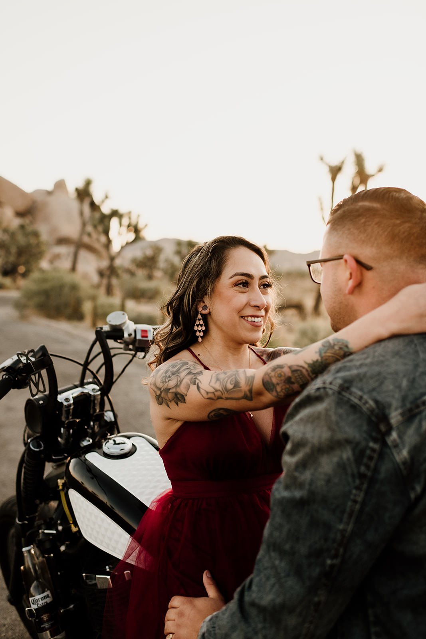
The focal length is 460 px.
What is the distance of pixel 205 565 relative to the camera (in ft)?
5.70

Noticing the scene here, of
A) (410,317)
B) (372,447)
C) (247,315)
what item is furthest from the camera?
(247,315)

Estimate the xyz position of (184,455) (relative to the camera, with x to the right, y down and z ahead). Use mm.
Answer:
(-115, 549, 1872)

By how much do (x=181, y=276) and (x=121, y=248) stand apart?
27.0m

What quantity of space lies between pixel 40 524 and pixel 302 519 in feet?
6.41

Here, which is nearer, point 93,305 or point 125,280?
point 93,305

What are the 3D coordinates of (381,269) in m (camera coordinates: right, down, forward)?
(0.47, -0.14, 1.28)

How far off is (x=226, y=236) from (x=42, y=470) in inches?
60.9

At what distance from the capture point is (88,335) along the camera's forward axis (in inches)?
554

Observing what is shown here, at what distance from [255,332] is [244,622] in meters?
1.36

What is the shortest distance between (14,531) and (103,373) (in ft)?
14.6

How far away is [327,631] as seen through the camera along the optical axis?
1009 mm

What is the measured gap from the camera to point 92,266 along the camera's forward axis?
5353 centimetres

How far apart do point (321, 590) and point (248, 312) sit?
1.42 meters

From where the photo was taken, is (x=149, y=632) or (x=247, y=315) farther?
(x=247, y=315)

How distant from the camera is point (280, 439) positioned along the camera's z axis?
2000mm

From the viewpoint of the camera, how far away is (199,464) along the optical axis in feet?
6.13

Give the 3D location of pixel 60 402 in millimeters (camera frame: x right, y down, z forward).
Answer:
(-768, 420, 2336)

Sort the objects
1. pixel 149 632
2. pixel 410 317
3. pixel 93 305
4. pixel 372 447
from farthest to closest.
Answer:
1. pixel 93 305
2. pixel 149 632
3. pixel 410 317
4. pixel 372 447

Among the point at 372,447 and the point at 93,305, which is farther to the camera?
the point at 93,305

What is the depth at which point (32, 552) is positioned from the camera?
2.37m

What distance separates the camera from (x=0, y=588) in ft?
10.2

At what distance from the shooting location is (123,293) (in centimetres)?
2541
